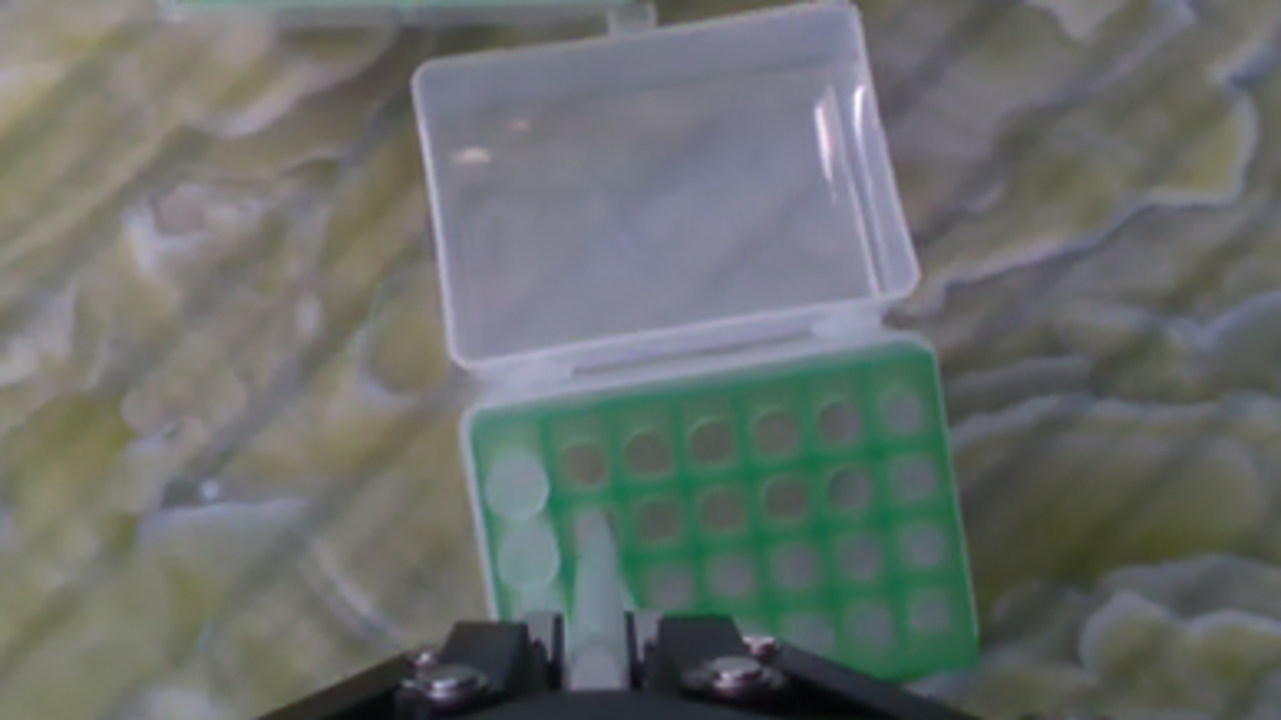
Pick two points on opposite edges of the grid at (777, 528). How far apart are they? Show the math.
Real size ≈ 12.1 cm
Endpoints: (489, 577), (955, 499)
Size in the image = √((955 - 489)² + (577 - 499)²) = 472 px
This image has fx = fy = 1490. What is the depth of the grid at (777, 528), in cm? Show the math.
Depth = focal length × real size / size in the image = 1490 × 12.1 / 472 = 38.2 cm
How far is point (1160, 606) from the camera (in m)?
0.529
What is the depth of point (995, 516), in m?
0.524
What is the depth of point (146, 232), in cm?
50.4
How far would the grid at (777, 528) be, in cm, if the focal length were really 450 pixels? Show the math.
Depth = focal length × real size / size in the image = 450 × 12.1 / 472 = 11.5 cm
